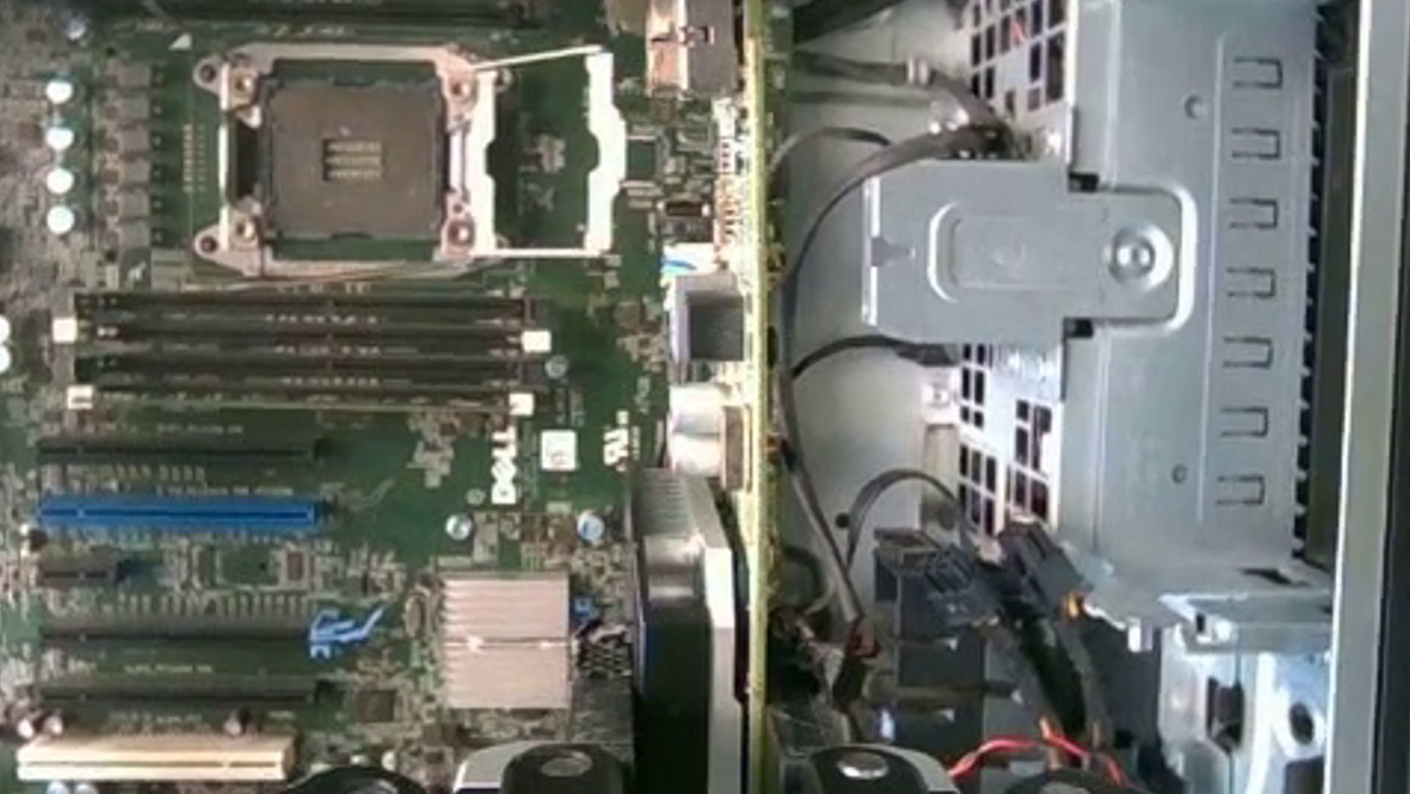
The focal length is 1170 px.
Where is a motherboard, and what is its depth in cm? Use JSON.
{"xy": [297, 271], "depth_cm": 38.2}
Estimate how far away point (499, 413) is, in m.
0.377
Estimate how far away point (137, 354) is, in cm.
37.7
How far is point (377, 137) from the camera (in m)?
0.380
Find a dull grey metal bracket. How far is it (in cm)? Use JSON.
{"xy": [987, 253], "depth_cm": 31.2}
